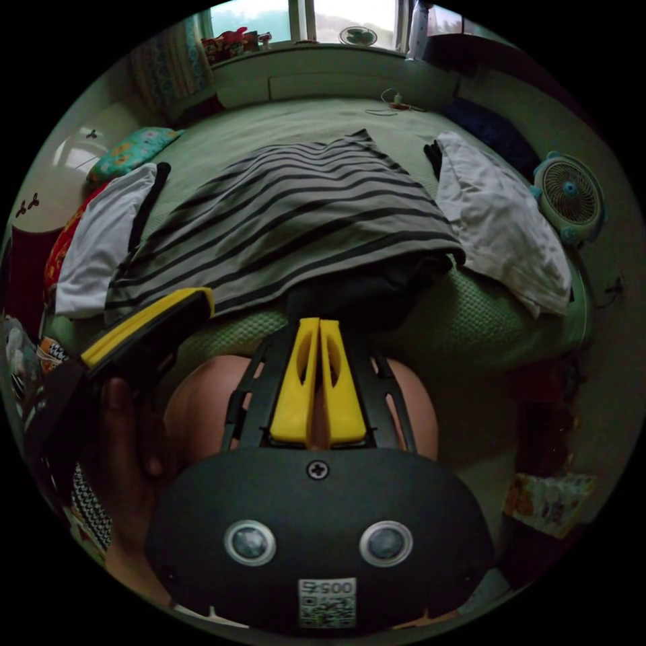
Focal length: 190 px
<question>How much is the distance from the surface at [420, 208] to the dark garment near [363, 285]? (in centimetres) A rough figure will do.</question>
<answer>14 cm</answer>
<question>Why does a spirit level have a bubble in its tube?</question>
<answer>The bubble rises to the highest point of the tube, so it sits in the middle when the surface is level.</answer>
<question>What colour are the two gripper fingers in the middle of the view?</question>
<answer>The gripper fingers are yellow.</answer>
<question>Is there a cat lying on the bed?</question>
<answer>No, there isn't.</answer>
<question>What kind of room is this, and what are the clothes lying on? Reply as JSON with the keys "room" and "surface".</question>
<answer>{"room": "bedroom", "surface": "bed"}</answer>
